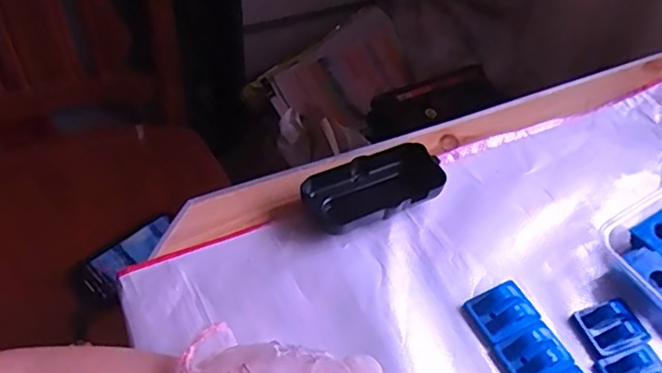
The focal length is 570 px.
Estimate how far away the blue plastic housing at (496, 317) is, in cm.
38.6
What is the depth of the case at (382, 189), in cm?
43.8
